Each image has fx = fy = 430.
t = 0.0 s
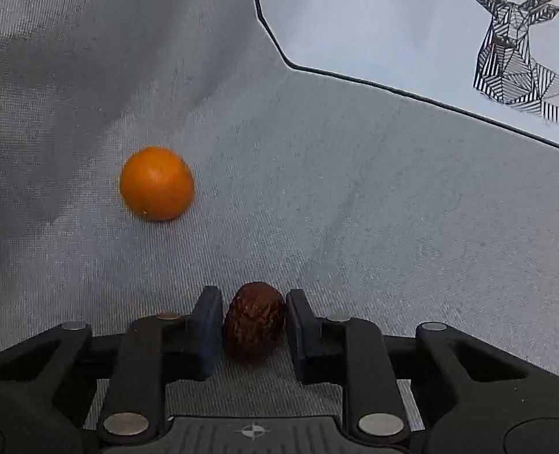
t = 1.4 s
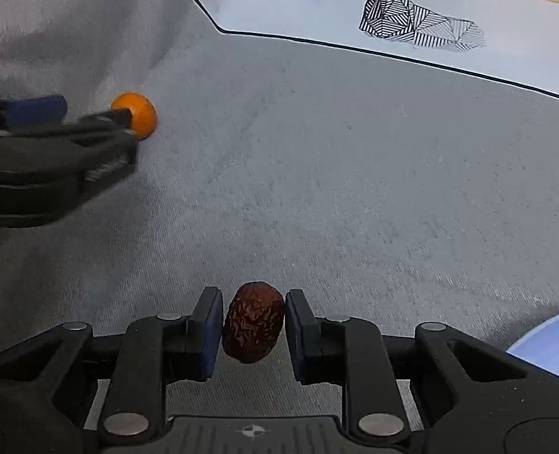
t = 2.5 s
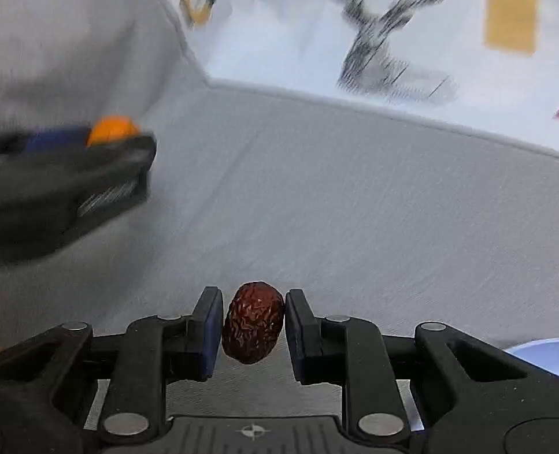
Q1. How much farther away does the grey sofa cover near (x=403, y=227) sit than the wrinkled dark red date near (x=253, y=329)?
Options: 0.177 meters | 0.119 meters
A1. 0.177 meters

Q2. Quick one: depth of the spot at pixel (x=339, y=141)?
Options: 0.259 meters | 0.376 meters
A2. 0.376 meters

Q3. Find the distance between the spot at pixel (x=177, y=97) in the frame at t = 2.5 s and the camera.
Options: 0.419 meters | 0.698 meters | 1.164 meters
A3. 0.419 meters

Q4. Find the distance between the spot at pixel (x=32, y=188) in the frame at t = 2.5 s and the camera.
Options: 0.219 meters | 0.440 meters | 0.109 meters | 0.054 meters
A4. 0.109 meters

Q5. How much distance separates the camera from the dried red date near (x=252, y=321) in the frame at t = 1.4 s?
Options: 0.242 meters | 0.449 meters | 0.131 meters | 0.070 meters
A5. 0.131 meters

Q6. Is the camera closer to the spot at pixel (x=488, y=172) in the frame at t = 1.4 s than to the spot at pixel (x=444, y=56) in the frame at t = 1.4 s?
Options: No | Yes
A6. Yes

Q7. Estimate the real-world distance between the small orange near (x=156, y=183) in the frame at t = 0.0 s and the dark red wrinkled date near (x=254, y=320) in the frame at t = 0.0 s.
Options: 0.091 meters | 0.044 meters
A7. 0.091 meters

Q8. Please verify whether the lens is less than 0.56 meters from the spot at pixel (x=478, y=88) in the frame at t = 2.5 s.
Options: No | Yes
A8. Yes

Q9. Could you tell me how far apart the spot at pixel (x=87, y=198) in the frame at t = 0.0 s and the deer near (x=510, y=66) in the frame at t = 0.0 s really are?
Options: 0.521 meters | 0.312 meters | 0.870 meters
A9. 0.312 meters

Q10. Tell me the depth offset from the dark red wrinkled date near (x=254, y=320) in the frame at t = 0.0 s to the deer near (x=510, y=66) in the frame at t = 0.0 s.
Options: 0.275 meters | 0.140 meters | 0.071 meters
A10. 0.140 meters

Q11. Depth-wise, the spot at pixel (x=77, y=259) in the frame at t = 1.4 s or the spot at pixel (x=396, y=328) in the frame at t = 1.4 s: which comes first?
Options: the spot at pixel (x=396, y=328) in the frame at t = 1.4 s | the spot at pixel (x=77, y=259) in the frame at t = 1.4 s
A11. the spot at pixel (x=396, y=328) in the frame at t = 1.4 s

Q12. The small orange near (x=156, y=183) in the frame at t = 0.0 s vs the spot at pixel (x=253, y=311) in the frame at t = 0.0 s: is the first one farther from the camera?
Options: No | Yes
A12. Yes

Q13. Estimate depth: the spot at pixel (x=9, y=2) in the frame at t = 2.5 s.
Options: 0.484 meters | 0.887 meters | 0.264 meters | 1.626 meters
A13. 0.264 meters

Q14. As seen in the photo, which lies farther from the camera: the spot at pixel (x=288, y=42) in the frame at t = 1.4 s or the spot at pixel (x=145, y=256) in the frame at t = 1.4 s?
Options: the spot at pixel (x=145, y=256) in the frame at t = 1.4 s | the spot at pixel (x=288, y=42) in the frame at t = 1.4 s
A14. the spot at pixel (x=288, y=42) in the frame at t = 1.4 s

